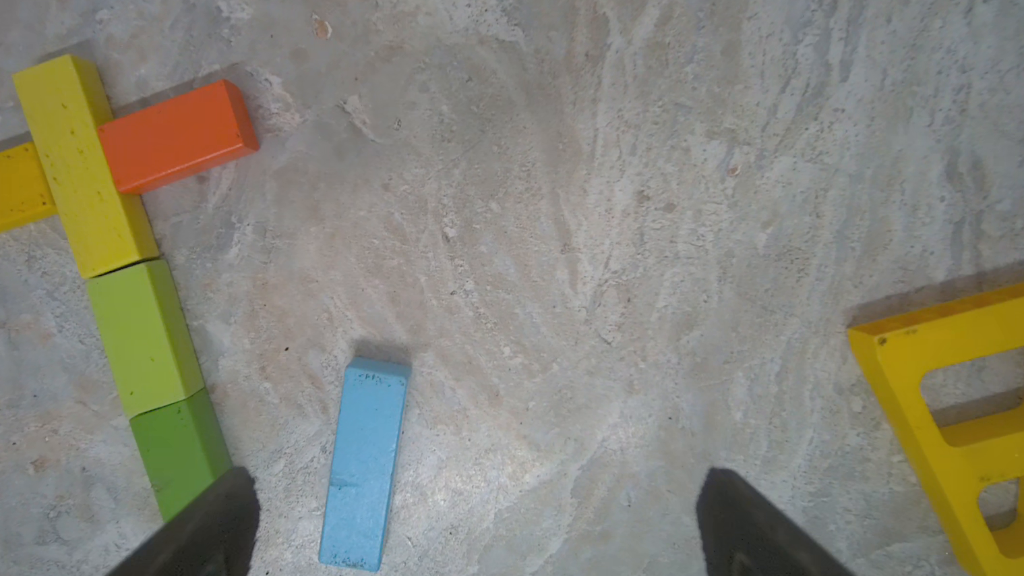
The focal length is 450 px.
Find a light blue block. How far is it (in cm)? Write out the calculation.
Location: (373, 396)
Opposite edges: (348, 566), (378, 361)
Apparent size = √((378 - 348)² + (566 - 361)²) = 207 px
Actual size ≈ 8.9 cm
Depth = focal length × actual size / apparent size = 450 × 8.9 / 207 = 19.3 cm
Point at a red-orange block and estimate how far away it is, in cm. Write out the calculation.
Location: (194, 132)
Opposite edges: (108, 163), (247, 112)
Apparent size = √((247 - 108)² + (163 - 112)²) = 148 px
Actual size ≈ 6.5 cm
Depth = focal length × actual size / apparent size = 450 × 6.5 / 148 = 19.8 cm
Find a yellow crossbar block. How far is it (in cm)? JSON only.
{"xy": [59, 88], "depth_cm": 20.3}
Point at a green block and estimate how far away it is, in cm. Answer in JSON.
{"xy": [135, 295], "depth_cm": 20.5}
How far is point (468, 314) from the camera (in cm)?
21.7
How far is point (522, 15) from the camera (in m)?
0.211
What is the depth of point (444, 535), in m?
0.222
